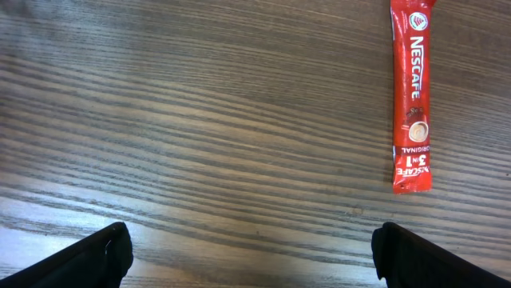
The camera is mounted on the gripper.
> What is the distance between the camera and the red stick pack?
In this image, the depth of the red stick pack is roughly 19.8cm.
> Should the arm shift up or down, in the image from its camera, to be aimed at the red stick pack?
Judging by the wrist camera, the tool tip reaches alignment with the red stick pack by moving up.
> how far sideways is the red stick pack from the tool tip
The TCP must translate sideways to align with the red stick pack, by 11.7cm to the right.
